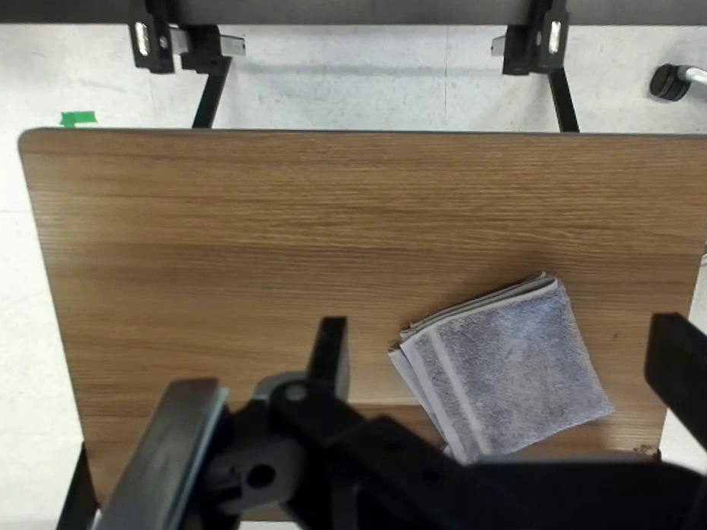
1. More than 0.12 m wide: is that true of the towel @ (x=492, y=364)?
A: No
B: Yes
B
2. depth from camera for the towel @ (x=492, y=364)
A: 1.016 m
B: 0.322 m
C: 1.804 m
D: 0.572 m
D
